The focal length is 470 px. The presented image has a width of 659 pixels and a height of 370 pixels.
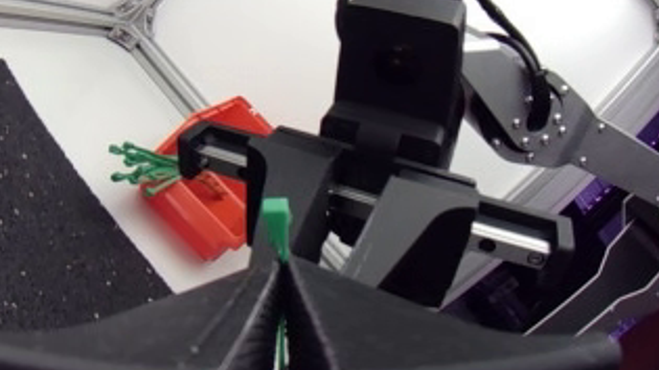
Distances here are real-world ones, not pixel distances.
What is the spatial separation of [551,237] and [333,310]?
12.7cm

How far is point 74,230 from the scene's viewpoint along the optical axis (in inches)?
15.73

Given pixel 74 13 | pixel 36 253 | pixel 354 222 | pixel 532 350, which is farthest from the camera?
pixel 74 13

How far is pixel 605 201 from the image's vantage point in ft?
7.808

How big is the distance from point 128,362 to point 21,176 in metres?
0.433

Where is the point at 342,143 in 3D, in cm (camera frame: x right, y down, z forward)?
(0.5, -1.6, 17.9)

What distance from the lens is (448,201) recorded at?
14.8cm

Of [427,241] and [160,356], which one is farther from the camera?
[427,241]

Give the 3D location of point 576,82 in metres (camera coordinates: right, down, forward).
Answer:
(0.424, -0.163, 0.717)

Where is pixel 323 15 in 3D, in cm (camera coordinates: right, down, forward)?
(-0.7, -28.4, 76.2)

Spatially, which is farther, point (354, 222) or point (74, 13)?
point (74, 13)

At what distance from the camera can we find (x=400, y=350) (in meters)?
0.050

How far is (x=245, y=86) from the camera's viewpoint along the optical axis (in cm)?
81.0

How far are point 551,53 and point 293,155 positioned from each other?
70.4 cm

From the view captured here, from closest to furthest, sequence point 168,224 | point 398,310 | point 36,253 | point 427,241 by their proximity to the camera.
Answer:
point 398,310, point 427,241, point 36,253, point 168,224

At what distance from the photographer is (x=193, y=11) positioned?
2.610 ft

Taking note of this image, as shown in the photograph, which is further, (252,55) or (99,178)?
(252,55)

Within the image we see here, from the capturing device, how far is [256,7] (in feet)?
2.548

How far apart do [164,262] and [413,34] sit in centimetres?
42.3

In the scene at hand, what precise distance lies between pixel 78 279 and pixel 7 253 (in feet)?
0.226

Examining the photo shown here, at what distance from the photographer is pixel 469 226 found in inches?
6.08

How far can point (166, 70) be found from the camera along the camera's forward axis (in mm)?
796

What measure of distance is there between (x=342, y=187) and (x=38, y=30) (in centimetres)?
63.2
